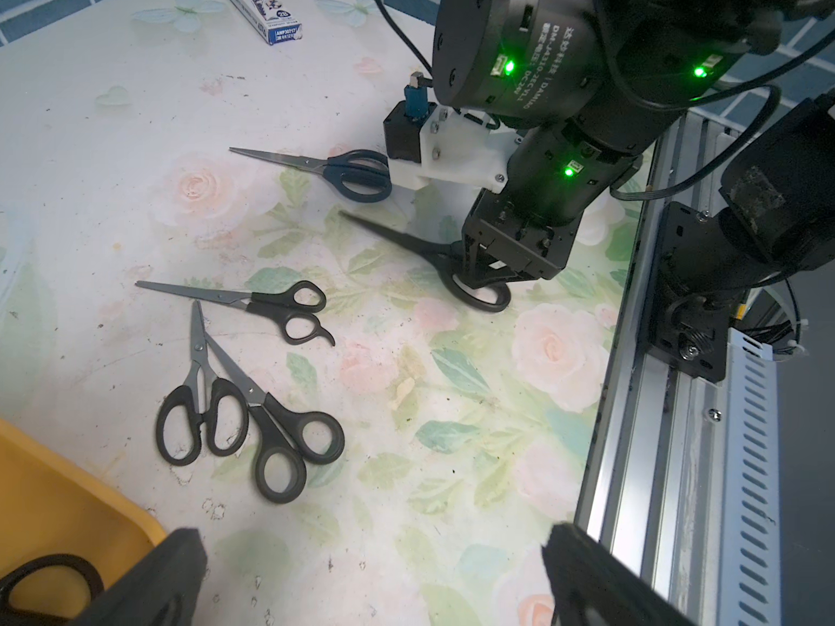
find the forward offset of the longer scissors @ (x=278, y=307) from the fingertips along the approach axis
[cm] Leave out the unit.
20.2
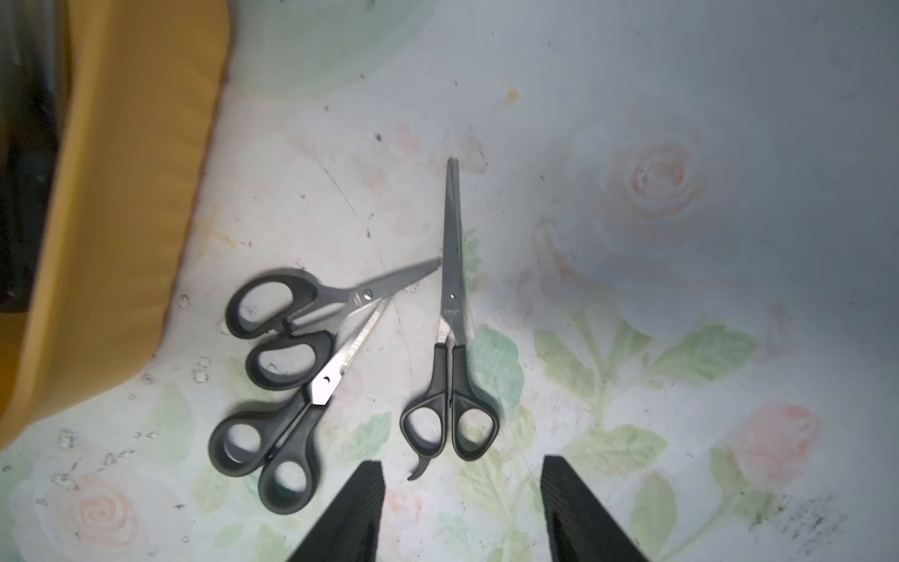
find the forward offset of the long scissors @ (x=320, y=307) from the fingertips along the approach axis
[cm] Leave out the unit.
9.5
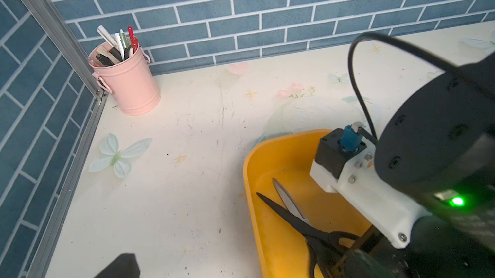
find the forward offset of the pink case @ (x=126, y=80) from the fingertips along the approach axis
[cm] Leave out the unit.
35.8
